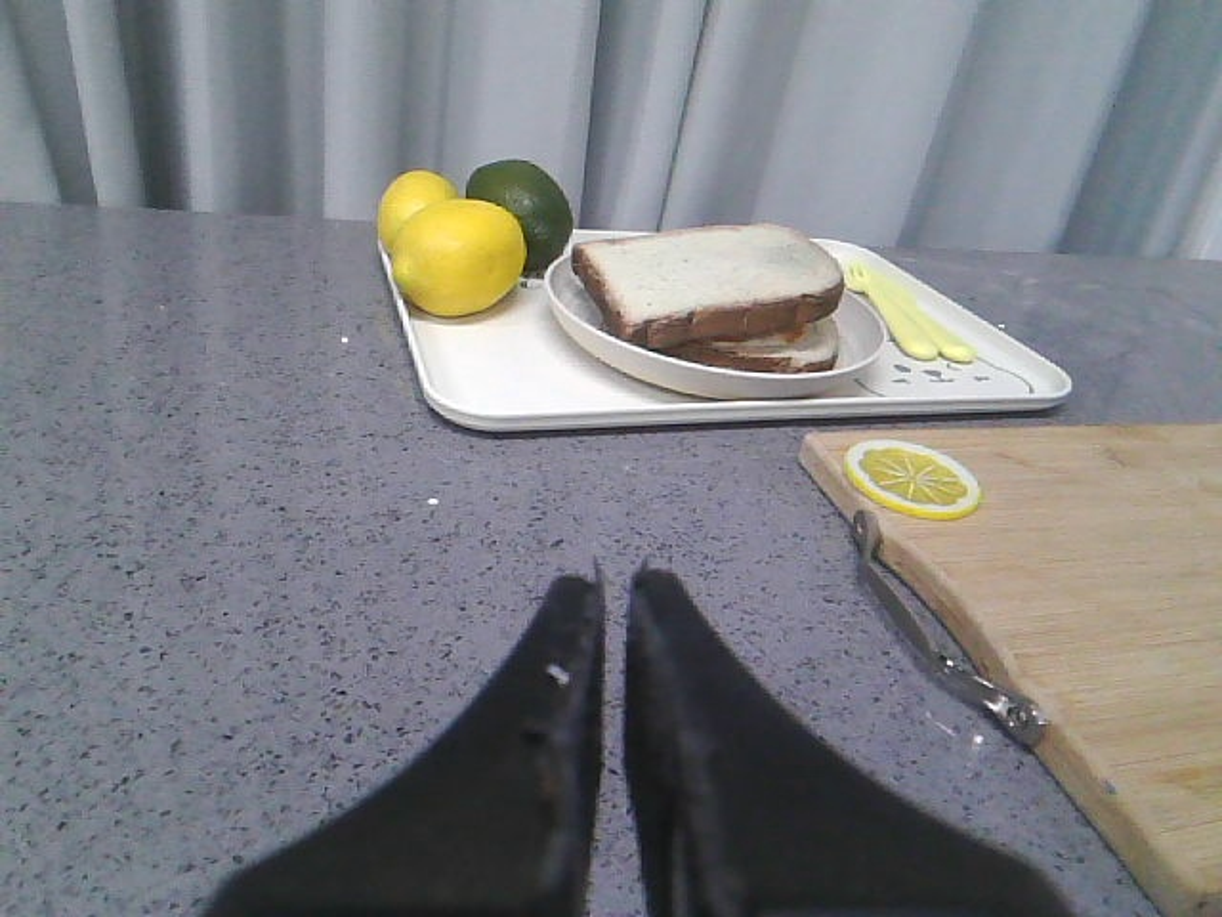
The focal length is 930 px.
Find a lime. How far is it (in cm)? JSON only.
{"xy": [524, 207], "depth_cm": 58.3}
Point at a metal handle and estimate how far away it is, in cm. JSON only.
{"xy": [936, 652], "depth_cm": 32.6}
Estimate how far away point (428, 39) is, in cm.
66.3
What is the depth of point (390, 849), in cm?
6.3
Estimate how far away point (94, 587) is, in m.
0.309
